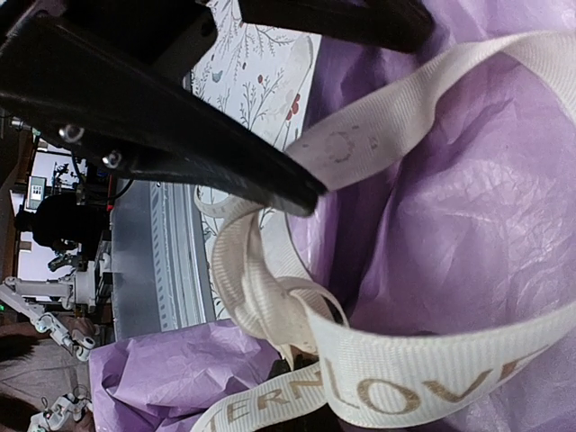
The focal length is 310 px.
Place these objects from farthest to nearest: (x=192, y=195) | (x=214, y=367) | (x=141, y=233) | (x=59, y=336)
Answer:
1. (x=59, y=336)
2. (x=141, y=233)
3. (x=192, y=195)
4. (x=214, y=367)

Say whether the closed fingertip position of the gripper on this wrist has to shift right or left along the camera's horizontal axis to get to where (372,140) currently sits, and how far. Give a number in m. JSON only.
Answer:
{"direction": "right", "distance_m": 0.023}

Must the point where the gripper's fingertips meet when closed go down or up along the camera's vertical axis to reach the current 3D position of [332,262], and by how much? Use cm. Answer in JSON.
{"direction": "up", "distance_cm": 3.7}

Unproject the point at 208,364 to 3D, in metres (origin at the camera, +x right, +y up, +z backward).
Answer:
(-0.033, -0.060, -0.110)

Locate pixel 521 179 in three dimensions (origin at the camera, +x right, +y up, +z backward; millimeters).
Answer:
(57, 9, -60)

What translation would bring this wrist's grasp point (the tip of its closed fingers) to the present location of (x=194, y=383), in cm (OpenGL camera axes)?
(-4.0, -1.6, -1.4)

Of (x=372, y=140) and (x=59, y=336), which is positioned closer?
(x=372, y=140)

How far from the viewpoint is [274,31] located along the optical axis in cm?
20.8

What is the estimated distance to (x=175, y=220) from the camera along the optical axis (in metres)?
0.318

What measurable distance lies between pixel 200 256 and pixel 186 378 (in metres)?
0.157

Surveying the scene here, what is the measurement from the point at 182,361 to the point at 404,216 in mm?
106

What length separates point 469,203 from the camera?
0.070m

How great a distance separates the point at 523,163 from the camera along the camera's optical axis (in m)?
0.060

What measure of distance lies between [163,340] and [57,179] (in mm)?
3933

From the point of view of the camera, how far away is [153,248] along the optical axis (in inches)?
14.76

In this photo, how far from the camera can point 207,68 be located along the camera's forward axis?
0.301 metres

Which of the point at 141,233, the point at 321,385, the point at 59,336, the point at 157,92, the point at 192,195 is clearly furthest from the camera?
the point at 59,336

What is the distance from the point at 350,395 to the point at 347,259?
0.158 feet

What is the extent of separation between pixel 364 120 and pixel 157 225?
345mm

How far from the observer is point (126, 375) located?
12.5 centimetres

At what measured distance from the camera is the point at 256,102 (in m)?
0.216

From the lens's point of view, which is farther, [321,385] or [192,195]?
[192,195]

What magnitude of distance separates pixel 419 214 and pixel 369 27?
0.197 feet

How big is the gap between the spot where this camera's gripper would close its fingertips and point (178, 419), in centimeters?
6.7

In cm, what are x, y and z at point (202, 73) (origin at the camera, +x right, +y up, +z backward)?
(-9.7, 15.8, -31.0)

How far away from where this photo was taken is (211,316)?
238 millimetres

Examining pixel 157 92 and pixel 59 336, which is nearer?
pixel 157 92
